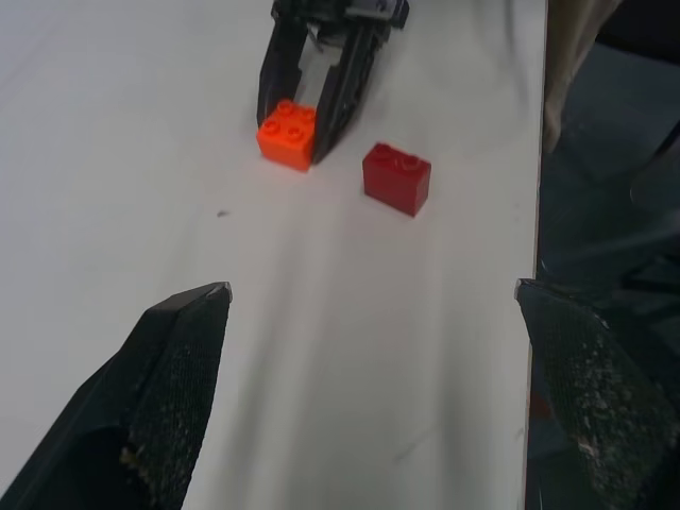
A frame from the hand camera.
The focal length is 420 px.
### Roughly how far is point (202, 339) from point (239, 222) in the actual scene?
15.6 centimetres.

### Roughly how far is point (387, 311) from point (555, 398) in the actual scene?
11.7 centimetres.

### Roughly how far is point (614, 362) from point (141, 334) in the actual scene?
7.8 centimetres.

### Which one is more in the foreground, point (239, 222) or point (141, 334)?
Point (141, 334).

